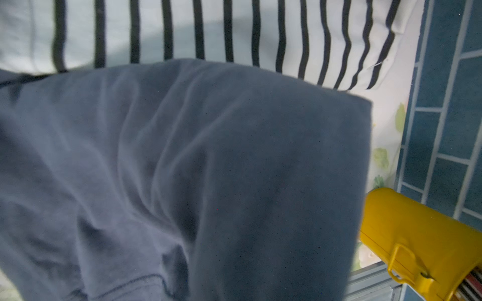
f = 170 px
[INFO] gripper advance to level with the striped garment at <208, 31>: 8.8 centimetres
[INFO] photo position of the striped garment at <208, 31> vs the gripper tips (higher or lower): higher
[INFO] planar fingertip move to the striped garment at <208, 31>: 2.7 centimetres left, then 10.8 centimetres up
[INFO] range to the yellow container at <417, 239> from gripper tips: 22.5 centimetres
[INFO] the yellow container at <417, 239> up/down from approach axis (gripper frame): 7.9 centimetres down
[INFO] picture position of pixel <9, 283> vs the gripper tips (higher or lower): lower
